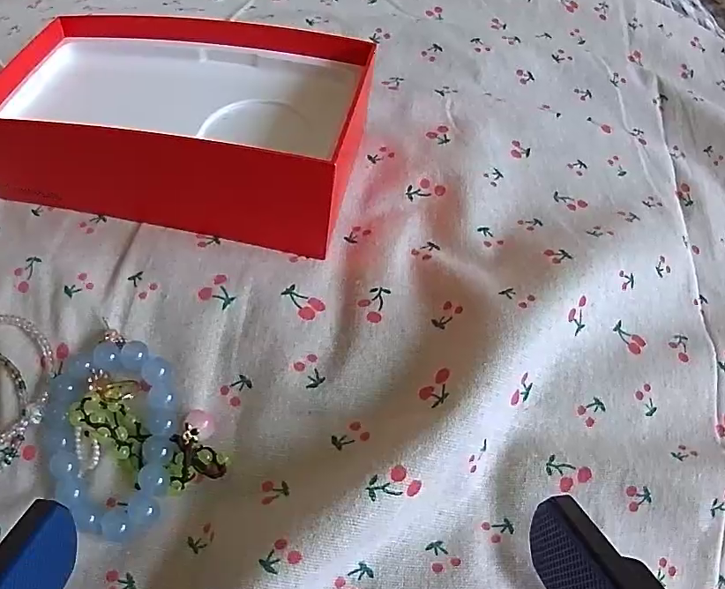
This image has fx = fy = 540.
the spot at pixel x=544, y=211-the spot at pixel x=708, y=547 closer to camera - The spot at pixel x=708, y=547
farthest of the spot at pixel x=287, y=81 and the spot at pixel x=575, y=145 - The spot at pixel x=575, y=145
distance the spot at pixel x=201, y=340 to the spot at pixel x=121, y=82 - 14.2cm
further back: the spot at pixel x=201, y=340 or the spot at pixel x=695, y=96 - The spot at pixel x=695, y=96
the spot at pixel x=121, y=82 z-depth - 23.9cm
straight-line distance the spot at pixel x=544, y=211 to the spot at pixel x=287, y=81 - 13.9cm
